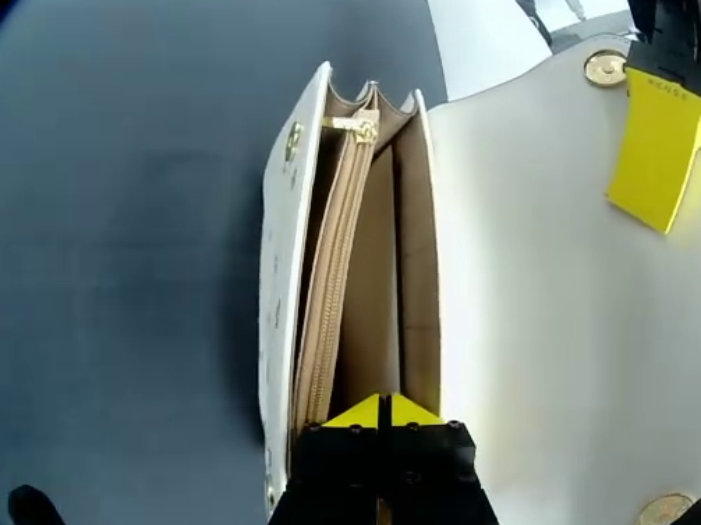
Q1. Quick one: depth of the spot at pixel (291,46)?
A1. 223 millimeters

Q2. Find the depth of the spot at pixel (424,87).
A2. 331 millimeters

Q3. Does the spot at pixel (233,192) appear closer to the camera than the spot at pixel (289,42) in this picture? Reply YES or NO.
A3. YES

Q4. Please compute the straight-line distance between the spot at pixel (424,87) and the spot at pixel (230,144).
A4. 273 millimeters

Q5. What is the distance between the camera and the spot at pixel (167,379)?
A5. 146 millimeters

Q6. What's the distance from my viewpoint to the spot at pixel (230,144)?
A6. 187 millimeters

